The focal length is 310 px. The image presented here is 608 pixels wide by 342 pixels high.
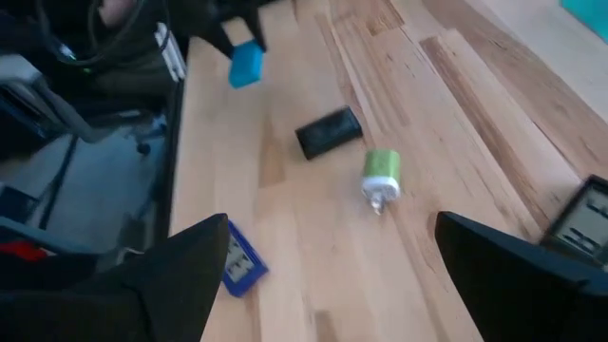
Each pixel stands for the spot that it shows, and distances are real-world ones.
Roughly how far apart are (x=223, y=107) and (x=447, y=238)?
0.358 meters

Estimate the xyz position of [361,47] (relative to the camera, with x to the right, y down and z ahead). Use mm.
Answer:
(64, -154, 384)

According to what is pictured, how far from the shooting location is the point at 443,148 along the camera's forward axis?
0.910ft

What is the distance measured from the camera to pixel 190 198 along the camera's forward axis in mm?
337

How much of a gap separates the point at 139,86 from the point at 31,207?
58.10 inches

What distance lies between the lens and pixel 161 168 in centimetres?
37.7

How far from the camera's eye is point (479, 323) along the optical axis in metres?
0.086

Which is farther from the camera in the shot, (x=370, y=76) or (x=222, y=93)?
(x=222, y=93)

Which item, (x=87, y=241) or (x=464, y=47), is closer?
(x=464, y=47)

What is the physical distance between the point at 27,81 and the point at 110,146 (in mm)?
1166

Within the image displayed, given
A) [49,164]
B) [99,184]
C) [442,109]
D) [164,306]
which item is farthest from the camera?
[49,164]

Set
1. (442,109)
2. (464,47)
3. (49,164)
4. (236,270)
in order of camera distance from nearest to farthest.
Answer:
1. (236,270)
2. (442,109)
3. (464,47)
4. (49,164)

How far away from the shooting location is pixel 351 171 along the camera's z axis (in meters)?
0.293

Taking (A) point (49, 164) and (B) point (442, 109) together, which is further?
(A) point (49, 164)

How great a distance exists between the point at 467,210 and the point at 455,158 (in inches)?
1.97

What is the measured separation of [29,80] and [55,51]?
1.515ft

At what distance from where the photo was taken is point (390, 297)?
0.741ft

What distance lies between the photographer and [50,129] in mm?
2257

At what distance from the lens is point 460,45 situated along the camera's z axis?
1.107 feet

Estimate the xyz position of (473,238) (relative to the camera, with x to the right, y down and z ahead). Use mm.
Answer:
(46, 19, 87)

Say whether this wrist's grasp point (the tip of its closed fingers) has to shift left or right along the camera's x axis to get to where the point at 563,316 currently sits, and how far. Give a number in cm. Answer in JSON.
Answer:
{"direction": "right", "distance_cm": 4.0}

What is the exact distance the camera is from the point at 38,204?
5.979ft

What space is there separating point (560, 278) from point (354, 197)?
0.713ft

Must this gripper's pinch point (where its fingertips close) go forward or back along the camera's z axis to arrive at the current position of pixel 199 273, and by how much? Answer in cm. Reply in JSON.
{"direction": "back", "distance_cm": 2.6}

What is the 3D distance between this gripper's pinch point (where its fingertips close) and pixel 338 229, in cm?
16.1

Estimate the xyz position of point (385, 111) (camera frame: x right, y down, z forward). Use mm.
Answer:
(78, -62, 320)

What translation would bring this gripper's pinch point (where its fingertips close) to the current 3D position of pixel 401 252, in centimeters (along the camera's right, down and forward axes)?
(6.1, 4.5, 13.2)
